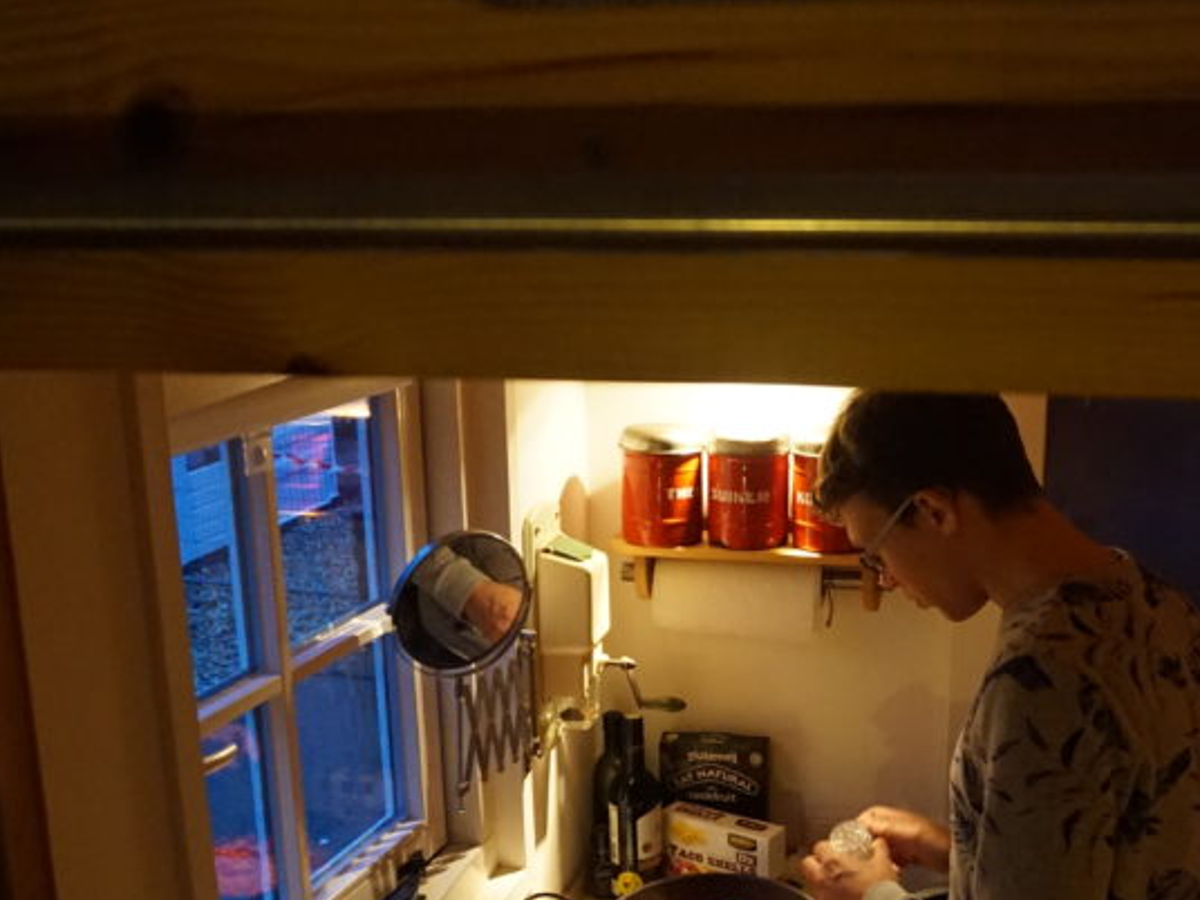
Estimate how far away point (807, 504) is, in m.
2.256
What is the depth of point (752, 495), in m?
2.240
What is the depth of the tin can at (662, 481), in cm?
227.5
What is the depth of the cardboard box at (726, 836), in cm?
233.8
